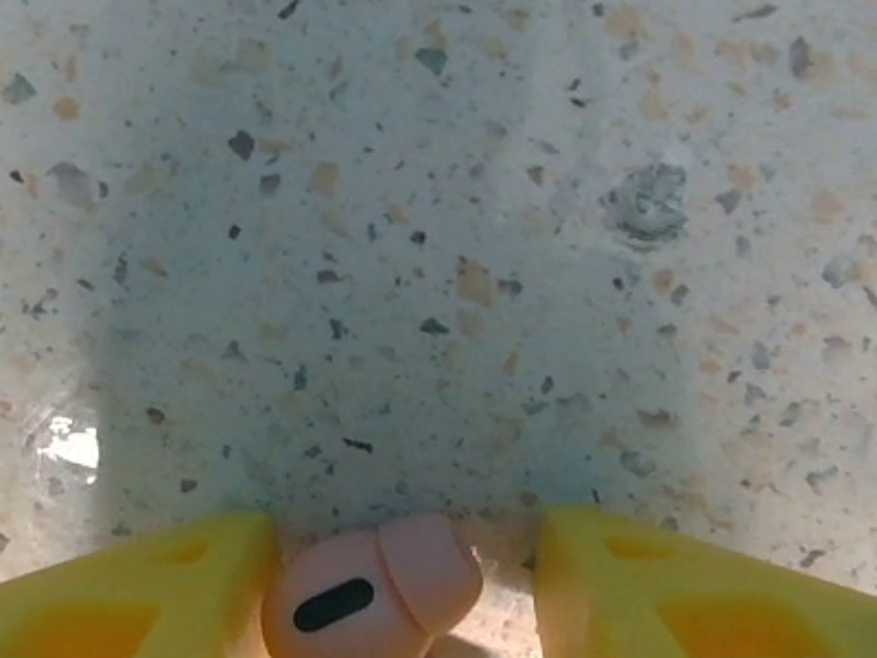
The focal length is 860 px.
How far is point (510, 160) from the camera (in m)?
0.083
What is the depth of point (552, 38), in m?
0.081
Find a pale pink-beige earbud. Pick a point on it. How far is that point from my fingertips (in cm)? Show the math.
Where the fingertips would meet: at (400, 545), depth ≈ 9.3 cm
Pale pink-beige earbud: at (357, 606), depth ≈ 8.3 cm
Ahead = object depth − fingertip depth = 8.3 − 9.3 = -1.0 cm
Right of the fingertips ≈ -0.4 cm
Down from the fingertips ≈ 0.3 cm
Distance = √(ahead² + right² + down²) = √((-1.0)² + (-0.4)² + 0.3²) = 1.1 cm
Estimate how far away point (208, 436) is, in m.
0.090
